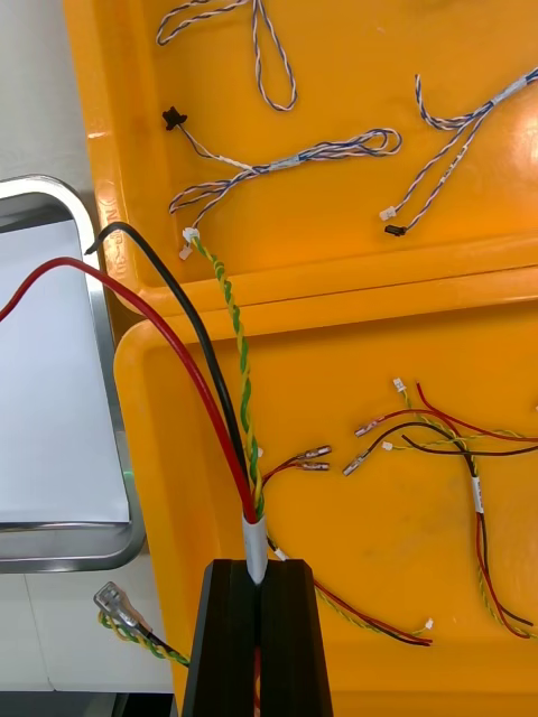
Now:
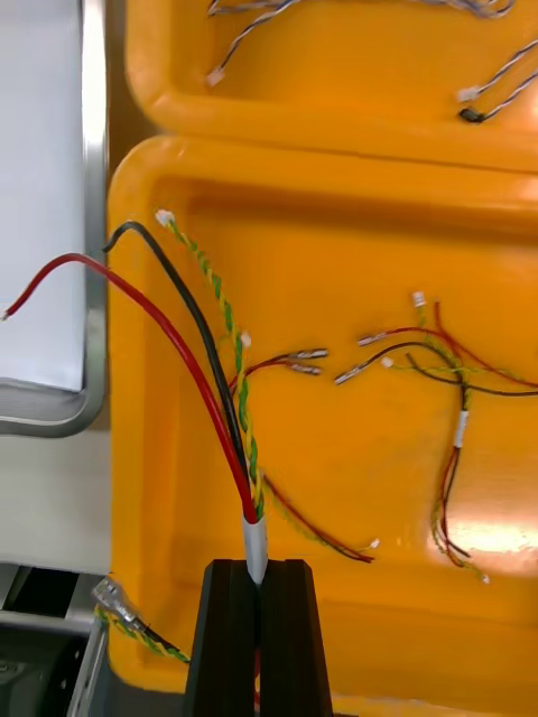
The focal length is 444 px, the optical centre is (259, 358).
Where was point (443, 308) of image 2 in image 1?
[424, 387]
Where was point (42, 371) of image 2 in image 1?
[95, 509]
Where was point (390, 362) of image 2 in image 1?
[390, 445]
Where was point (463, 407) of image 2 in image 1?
[473, 473]
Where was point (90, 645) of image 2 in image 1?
out of view
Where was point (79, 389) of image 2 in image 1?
[128, 520]
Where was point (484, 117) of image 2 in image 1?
[406, 228]
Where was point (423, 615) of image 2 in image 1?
[505, 699]
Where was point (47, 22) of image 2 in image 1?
[59, 248]
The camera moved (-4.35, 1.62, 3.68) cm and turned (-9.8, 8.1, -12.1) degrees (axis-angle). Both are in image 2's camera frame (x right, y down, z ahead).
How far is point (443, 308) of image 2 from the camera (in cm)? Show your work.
Same point in image 1: (424, 387)
Lens distortion: small
Corrected for the turn = (424, 387) rotated by (9.8, -8.1, 12.1) degrees = (354, 338)
Disparity in x = 354 − 443 = -89 px
Pixels from centre = 354 − 259 = 95 px
Depth = (focal length × move right − pixels from centre × move ahead) ÷ disparity = (444 × (-4.35) − 95 × 3.68) ÷ (-89) = (-1931.4 − 349.6) ÷ (-89) = -2281 ÷ (-89) = 25.6 cm
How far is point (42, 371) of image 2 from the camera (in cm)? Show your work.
Same point in image 1: (95, 509)
Lens distortion: small
Corrected for the turn = (95, 509) rotated by (9.8, -8.1, 12.1) degrees = (6, 391)
Disparity in x = 6 − 42 = -36 px
Pixels from centre = 6 − 259 = -253 px
Depth = (focal length × move right − pixels from centre × move ahead) ÷ disparity = (444 × (-4.35) − (-253) × 3.68) ÷ (-36) = (-1931.4 − (-931.04)) ÷ (-36) = -1000.36 ÷ (-36) = 27.8 cm
